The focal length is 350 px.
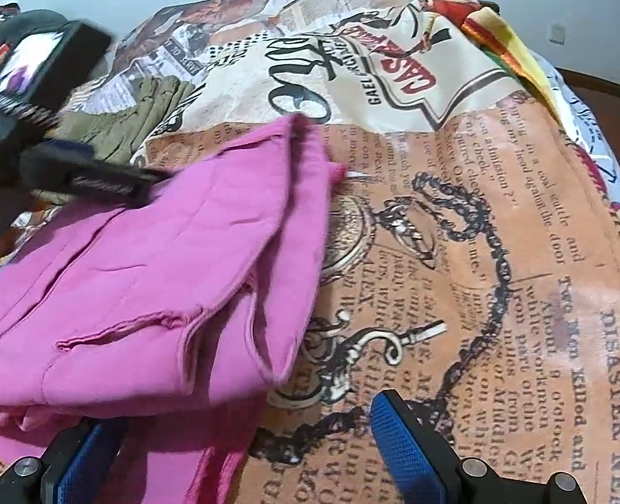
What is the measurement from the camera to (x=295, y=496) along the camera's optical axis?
9.7 cm

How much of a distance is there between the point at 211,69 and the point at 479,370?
444 millimetres

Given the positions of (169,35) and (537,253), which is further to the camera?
(169,35)

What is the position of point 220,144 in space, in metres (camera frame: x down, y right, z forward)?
(-0.101, -0.078, 0.309)

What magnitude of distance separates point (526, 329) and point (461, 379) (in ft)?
0.176

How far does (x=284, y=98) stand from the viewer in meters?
0.310

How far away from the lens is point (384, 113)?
0.310m

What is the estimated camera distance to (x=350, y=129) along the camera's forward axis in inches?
11.61

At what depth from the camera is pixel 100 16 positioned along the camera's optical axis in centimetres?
118.8

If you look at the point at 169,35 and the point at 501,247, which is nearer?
the point at 501,247

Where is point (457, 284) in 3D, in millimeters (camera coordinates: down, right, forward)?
(16, 89, 200)

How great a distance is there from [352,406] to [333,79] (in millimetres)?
294

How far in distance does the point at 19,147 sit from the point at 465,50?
0.353 meters

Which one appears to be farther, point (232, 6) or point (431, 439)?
point (232, 6)

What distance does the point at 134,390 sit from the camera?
0.080 metres

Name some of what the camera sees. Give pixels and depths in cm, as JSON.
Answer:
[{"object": "newspaper-print cloth", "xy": [458, 296], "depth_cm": 18.7}]

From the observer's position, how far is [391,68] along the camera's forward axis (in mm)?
343

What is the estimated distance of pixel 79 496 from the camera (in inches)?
2.16
